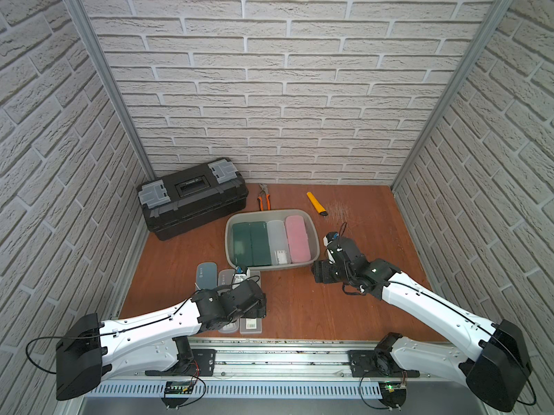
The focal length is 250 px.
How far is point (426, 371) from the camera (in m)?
0.569
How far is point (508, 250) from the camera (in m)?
0.689
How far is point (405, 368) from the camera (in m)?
0.623
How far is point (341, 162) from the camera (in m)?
1.165
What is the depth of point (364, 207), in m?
1.154
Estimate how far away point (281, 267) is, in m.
0.936
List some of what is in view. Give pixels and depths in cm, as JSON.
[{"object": "dark green flat pencil case", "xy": [260, 249], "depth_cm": 97.9}, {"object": "clear frosted pencil case", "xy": [278, 248], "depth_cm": 99.9}, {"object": "orange-handled pliers", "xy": [264, 192], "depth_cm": 119.9}, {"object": "grey-green storage tray", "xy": [254, 239], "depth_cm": 101.0}, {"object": "yellow utility knife", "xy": [319, 208], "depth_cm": 114.2}, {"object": "black plastic toolbox", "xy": [175, 205], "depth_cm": 93.0}]
